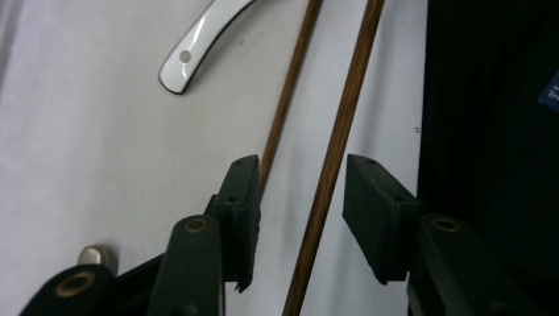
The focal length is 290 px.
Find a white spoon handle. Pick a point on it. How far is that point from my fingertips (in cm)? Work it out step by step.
Where the fingertips would meet: at (305, 174), depth: about 11.2 cm
White spoon handle: at (198, 42), depth: about 14.9 cm
Ahead = object depth - fingertip depth = 14.9 - 11.2 = 3.7 cm
Right of the fingertips: about -5.2 cm
Down from the fingertips: about -6.7 cm
Straight-line distance = sqrt(ahead^2 + right^2 + down^2) = sqrt(3.7^2 + (-5.2)^2 + (-6.7)^2) = 9.3 cm
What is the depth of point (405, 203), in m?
0.071
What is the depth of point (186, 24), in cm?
16.6
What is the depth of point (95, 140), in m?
0.159
